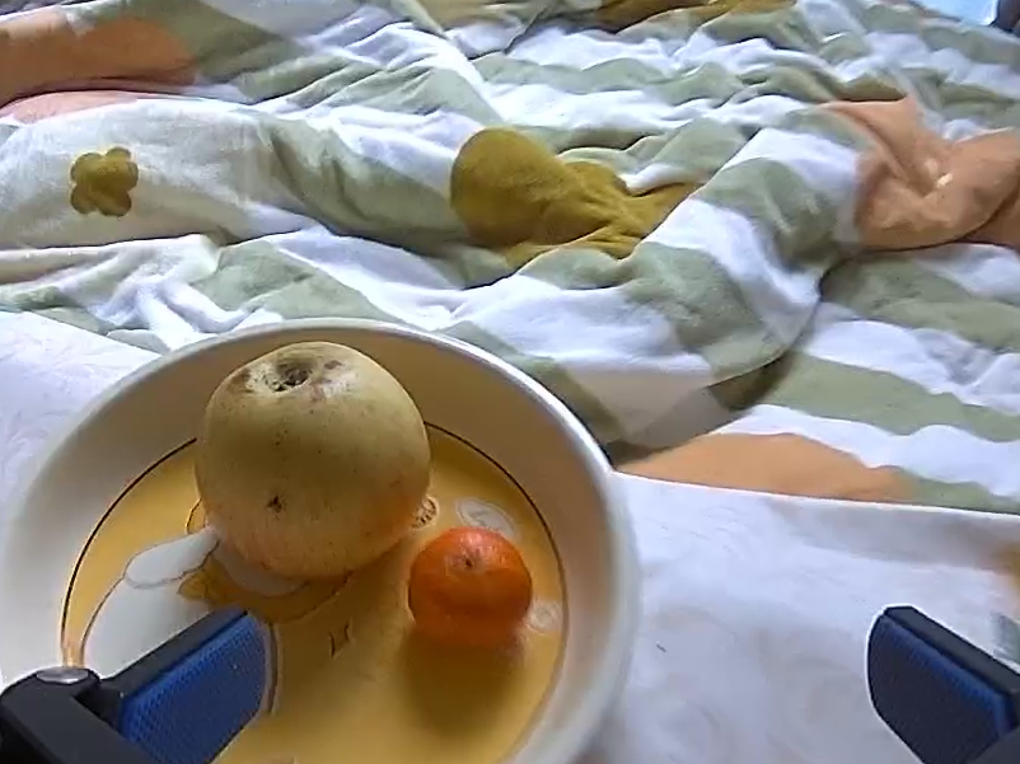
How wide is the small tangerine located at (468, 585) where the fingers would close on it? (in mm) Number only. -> 35
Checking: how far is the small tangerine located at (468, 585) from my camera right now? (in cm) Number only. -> 24.9
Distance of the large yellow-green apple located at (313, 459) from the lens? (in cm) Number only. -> 24.4
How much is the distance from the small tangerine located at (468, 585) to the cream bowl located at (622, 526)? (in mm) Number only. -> 45
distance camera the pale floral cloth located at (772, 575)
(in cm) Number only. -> 29.3
